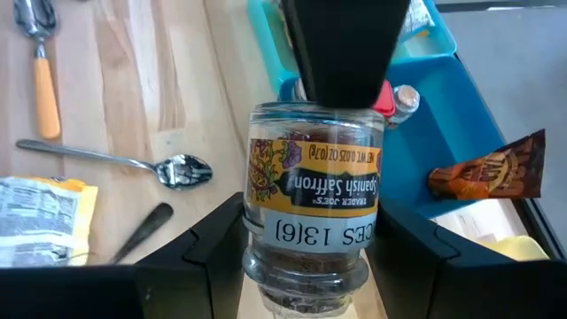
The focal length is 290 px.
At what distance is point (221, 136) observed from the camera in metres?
0.347

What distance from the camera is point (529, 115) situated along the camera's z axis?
1.662 m

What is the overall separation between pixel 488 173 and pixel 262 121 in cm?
32.6

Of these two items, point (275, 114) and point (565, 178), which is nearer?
point (275, 114)

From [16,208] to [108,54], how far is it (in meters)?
0.203

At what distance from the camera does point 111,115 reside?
0.327 m

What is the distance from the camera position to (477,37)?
180.1 cm

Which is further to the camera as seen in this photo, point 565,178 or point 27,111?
point 565,178

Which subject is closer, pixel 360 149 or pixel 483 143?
pixel 360 149

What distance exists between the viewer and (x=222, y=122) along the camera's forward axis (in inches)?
13.88

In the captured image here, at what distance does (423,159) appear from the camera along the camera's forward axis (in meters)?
0.392

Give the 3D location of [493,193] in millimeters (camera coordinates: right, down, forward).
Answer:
(216, 37, 291)

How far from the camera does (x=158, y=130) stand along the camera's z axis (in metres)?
0.333

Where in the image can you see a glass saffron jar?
[312,199]

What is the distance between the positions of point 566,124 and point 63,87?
236.8 cm

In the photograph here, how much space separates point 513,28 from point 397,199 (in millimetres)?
2263

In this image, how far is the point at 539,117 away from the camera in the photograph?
1.671 m

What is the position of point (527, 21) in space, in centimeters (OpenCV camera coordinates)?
(168.0, -92.9, 195.6)
